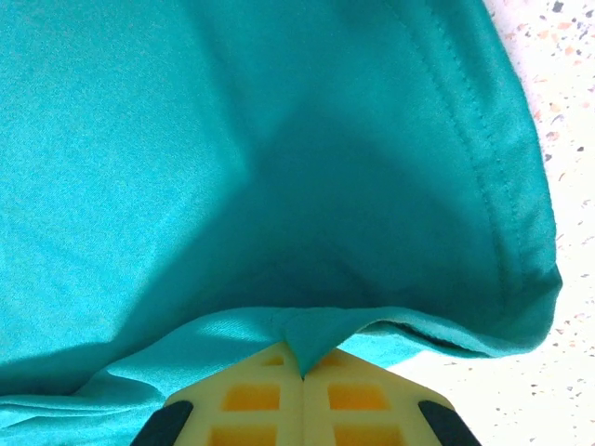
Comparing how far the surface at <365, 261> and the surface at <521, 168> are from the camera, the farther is the surface at <365, 261>.
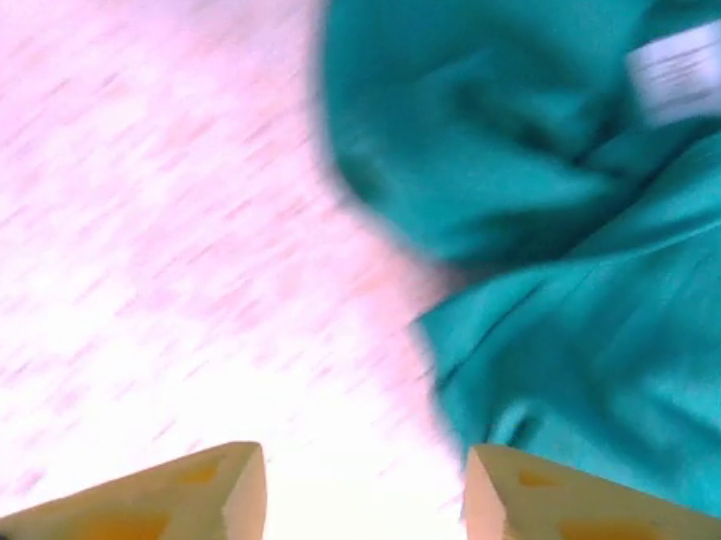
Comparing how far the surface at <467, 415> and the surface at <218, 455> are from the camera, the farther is the surface at <467, 415>.
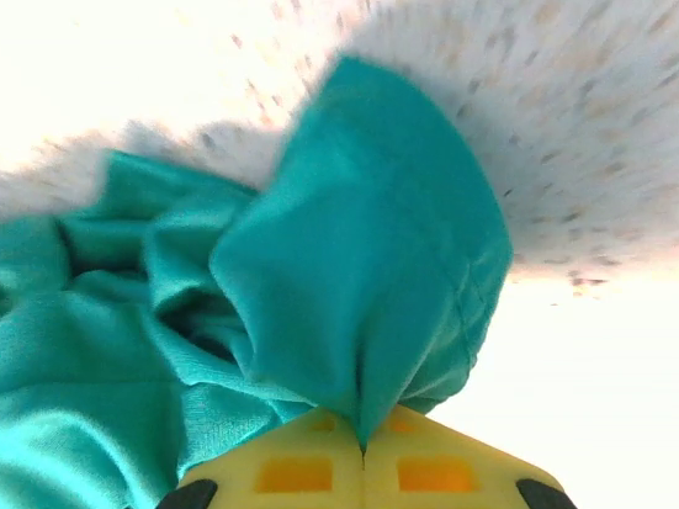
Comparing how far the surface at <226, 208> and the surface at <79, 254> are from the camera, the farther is the surface at <79, 254>.
